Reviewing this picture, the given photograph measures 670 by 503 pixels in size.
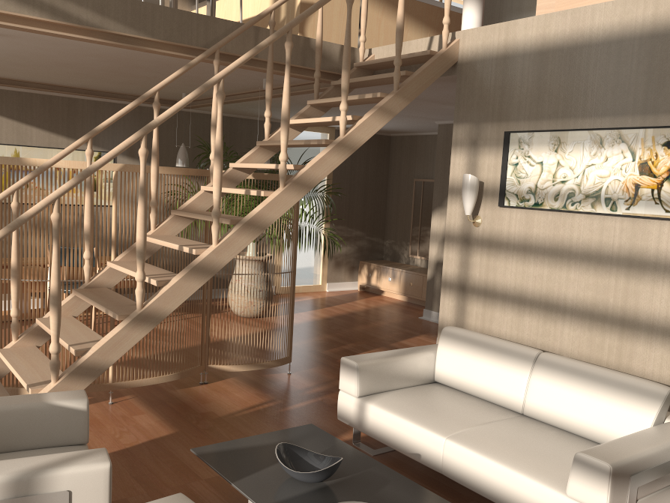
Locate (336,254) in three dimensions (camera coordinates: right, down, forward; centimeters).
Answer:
(2, 5, 990)

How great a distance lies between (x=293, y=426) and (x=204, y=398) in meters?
0.81

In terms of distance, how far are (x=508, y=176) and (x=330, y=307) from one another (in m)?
4.61

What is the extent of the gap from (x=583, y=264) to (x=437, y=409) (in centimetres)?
122

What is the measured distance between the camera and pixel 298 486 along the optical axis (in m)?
2.84

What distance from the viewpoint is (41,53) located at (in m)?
5.33

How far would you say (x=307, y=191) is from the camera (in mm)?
4027

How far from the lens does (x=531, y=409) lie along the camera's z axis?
3561mm

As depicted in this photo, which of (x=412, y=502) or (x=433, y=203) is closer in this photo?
(x=412, y=502)

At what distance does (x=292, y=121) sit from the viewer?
4826 mm

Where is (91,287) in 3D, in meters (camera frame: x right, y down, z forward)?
(-1.55, 0.23, 4.26)

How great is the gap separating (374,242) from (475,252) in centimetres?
579

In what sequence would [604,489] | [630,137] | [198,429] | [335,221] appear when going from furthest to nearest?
[335,221], [198,429], [630,137], [604,489]

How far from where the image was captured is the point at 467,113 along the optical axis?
15.0ft

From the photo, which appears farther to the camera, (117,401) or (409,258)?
(409,258)

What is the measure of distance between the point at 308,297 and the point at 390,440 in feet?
18.6

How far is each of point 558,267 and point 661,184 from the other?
79 cm

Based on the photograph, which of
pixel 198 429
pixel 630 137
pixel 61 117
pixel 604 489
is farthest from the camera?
pixel 61 117

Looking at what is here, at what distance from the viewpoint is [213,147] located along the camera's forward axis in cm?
466

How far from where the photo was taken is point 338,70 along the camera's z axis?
211 inches

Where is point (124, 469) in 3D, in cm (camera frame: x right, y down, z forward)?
(-113, 117, 359)

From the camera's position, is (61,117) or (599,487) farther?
(61,117)

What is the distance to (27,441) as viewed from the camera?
2.86 meters
